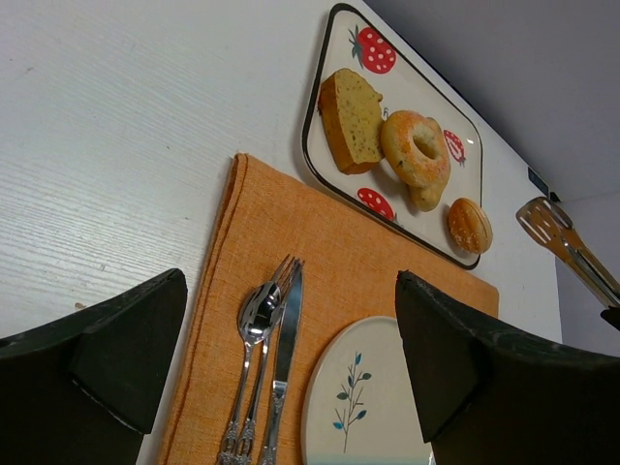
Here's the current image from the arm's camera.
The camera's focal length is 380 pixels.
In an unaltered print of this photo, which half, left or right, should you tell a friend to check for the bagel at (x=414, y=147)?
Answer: right
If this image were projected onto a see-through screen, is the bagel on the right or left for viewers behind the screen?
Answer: left
